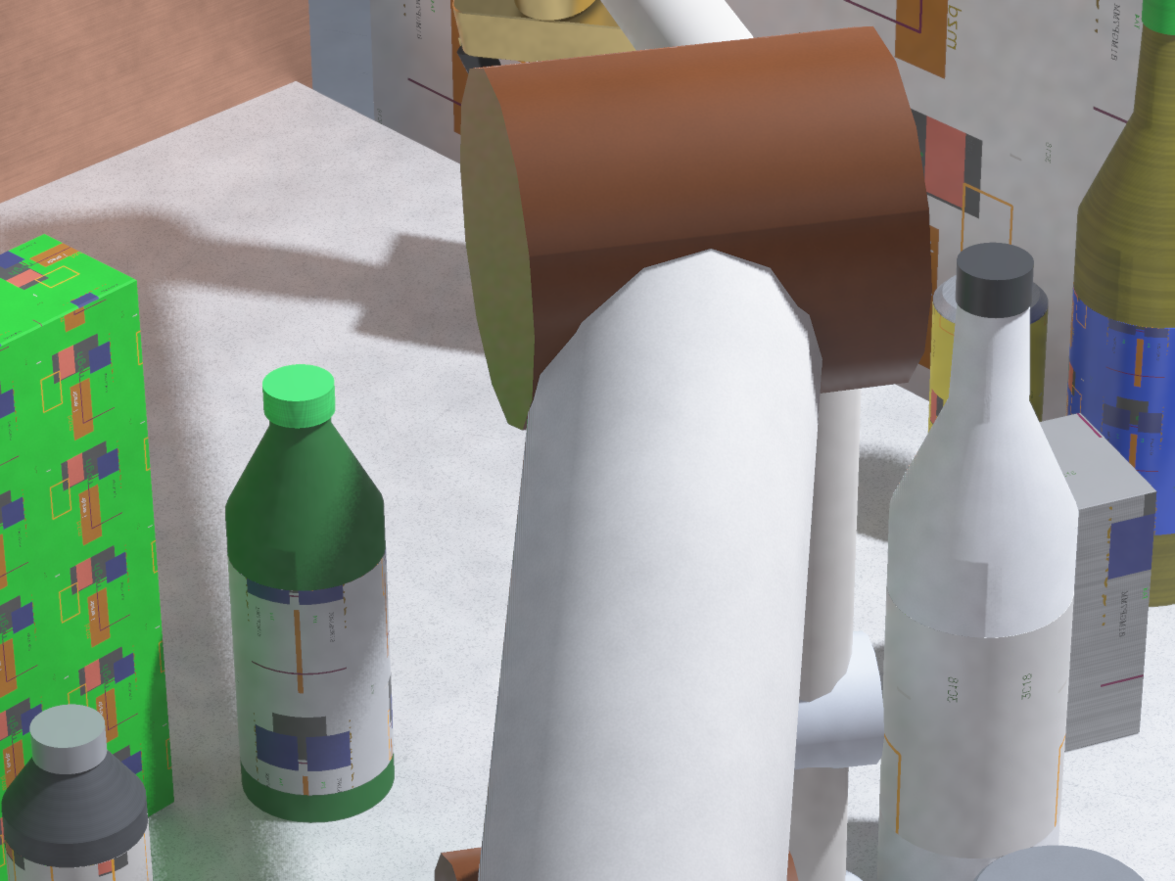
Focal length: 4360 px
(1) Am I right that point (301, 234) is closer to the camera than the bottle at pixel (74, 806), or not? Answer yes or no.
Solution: no
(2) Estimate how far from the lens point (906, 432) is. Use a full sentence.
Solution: The camera is separated from point (906, 432) by 2.16 metres.
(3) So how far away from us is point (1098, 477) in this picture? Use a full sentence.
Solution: The distance from the camera to point (1098, 477) comes out to 1.88 metres.
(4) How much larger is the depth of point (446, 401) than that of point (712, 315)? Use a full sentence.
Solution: Relative to point (712, 315), point (446, 401) is further back by 1.00 metres.
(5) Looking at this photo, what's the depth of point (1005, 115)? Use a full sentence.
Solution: Point (1005, 115) appears at a camera distance of 2.18 metres.
